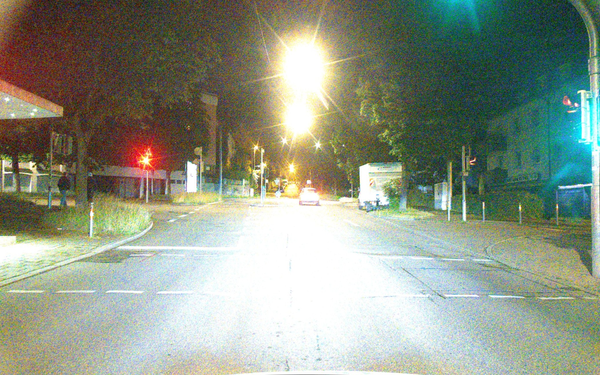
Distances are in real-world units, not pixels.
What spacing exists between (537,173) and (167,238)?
31714 mm

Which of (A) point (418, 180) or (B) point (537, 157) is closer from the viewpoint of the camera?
(B) point (537, 157)

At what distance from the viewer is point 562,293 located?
7.62 metres

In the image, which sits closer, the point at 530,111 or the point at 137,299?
the point at 137,299

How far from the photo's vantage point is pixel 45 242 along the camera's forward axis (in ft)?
41.3

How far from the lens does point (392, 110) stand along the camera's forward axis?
94.0ft

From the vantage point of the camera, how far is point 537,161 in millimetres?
39151

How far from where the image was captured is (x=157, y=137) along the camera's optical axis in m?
48.5

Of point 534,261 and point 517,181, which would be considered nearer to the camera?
point 534,261

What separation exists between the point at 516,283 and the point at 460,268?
1539mm

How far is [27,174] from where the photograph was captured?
4866 cm

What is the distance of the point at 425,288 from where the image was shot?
25.8 ft

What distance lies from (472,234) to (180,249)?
9697 mm

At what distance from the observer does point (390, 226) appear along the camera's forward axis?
69.9ft

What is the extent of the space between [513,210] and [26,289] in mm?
25150

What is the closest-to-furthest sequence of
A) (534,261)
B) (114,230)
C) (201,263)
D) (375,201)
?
(201,263)
(534,261)
(114,230)
(375,201)

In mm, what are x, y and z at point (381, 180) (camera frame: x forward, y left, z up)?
(31647, -4787, 264)

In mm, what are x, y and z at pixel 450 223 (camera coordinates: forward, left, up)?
(21905, -6310, -1617)

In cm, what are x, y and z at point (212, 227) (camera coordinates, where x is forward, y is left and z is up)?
(1891, 344, -153)

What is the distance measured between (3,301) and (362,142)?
36841mm

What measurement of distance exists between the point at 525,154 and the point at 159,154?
31.9 metres

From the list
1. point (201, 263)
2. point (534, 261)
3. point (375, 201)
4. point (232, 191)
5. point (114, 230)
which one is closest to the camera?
point (201, 263)

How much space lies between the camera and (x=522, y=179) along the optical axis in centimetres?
4061
